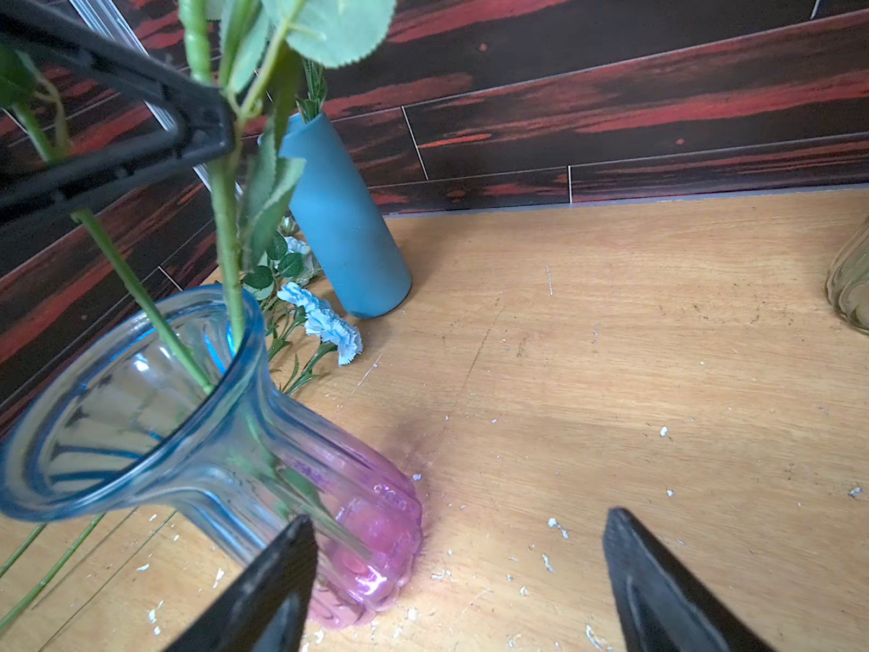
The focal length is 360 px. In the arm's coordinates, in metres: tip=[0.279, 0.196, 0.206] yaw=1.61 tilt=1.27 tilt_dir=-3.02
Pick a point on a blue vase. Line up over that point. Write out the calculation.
Blue vase: pixel (335, 211)
Spot straight below the gripper: (537, 645)
Error right in the picture ≈ -0.146 m
Error up in the picture ≈ 0.325 m
Picture right, in the arm's axes = (cos(yaw), sin(yaw)) = (cos(1.61), sin(1.61)) = (-0.039, 0.999)
Picture up, in the arm's axes = (-sin(yaw), cos(yaw)) = (-0.999, -0.039)
Move = error right × picture right + error up × picture up = -0.146 × (-0.039, 0.999) + 0.325 × (-0.999, -0.039) = (-0.319, -0.159) m
New position = tip + move = (0.279, 0.196) + (-0.319, -0.159) = (-0.040, 0.037) m
Length of the move = √((-0.319)² + (-0.159)²) = 0.356 m
Already lined up (within 0.02 m)? 0.356 ≥ 0.02, so no
